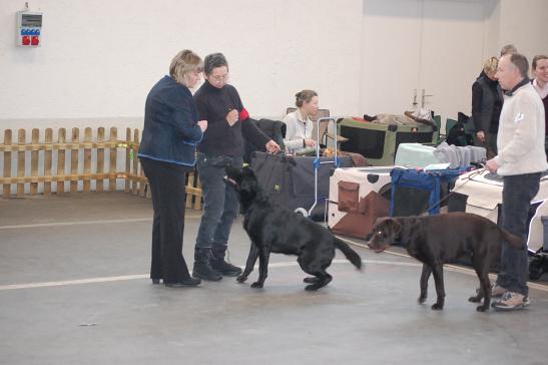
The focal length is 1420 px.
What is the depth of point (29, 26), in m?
14.807
